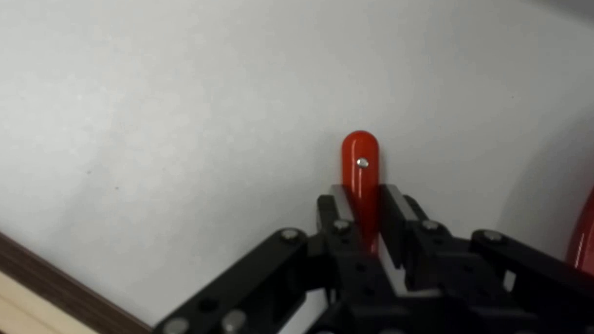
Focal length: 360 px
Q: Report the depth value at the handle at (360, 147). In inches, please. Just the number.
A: 7
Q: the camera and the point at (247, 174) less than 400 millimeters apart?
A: Yes.
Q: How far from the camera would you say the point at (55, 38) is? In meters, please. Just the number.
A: 0.18
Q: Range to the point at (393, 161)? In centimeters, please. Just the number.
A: 18
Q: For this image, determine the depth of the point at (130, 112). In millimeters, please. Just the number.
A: 180
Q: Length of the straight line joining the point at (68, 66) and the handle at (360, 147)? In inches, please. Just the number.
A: 6
